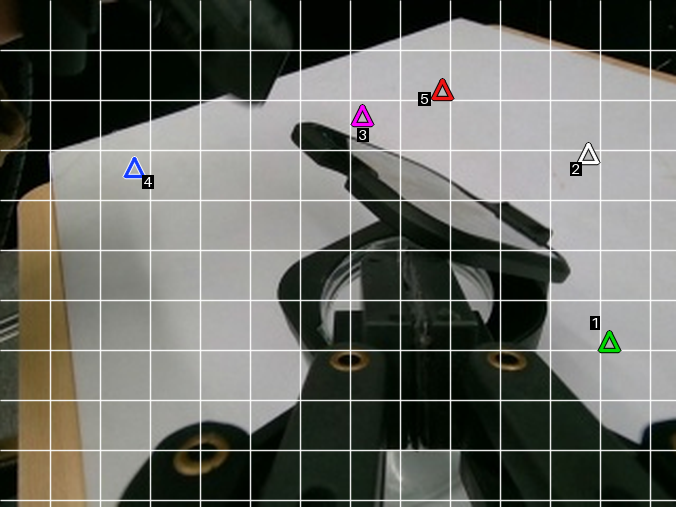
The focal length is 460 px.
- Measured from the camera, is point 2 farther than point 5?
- No.
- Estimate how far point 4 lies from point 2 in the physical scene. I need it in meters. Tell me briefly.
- approx 0.370 m
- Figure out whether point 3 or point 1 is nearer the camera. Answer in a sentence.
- Pretty sure it's point 1.
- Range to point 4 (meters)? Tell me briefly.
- Somewhere near 0.409 m.
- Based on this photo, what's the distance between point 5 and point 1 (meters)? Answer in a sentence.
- That's roughly 0.297 m.
